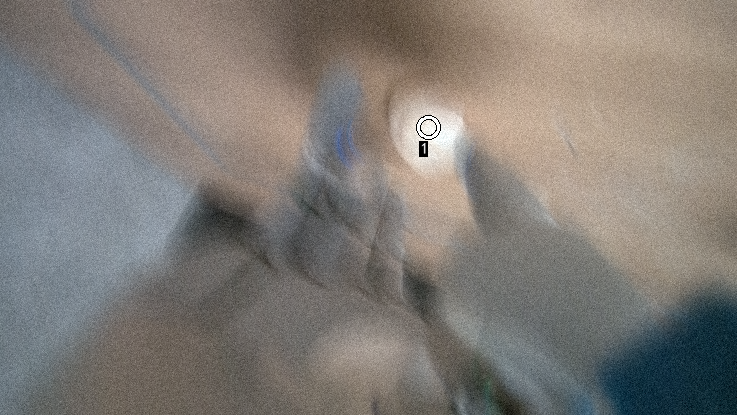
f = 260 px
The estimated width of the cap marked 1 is 1.8 inches.
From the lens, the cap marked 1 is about 6.2 inches away.
